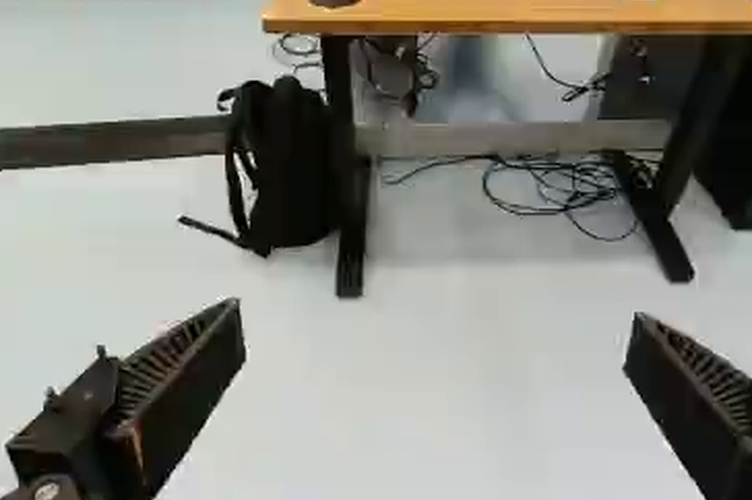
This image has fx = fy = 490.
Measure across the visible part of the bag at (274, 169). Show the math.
Physical span ~ 43.3 cm
Opposite edges: (249, 249), (301, 86)
Apparent span = sqrt((301 - 249)**2 + (249 - 86)**2) = 171 px
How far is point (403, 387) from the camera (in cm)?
99.2
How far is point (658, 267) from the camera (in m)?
1.267
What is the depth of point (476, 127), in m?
1.569
